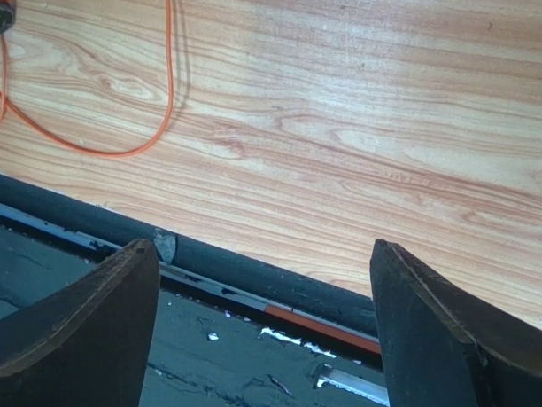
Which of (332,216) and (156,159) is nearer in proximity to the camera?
(332,216)

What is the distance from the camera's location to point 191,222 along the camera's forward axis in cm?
28.9

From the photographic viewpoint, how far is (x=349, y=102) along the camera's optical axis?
0.222 meters

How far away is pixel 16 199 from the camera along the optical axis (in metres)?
0.371

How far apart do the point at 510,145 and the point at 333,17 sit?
79 mm

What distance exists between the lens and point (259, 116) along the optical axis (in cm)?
24.3

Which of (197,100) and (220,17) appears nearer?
(220,17)

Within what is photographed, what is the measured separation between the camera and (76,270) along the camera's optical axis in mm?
348

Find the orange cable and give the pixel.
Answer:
(170,31)

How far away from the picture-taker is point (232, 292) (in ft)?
1.053

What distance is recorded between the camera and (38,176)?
328 mm

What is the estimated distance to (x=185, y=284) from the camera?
0.325 metres

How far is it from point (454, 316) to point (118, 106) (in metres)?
0.221

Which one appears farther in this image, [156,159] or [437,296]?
[156,159]

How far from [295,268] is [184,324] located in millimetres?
89

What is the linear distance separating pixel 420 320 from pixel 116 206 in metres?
0.236

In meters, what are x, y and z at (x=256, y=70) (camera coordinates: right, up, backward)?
(-0.006, 0.055, -0.234)

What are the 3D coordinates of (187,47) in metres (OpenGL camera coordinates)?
(-0.036, 0.067, -0.244)
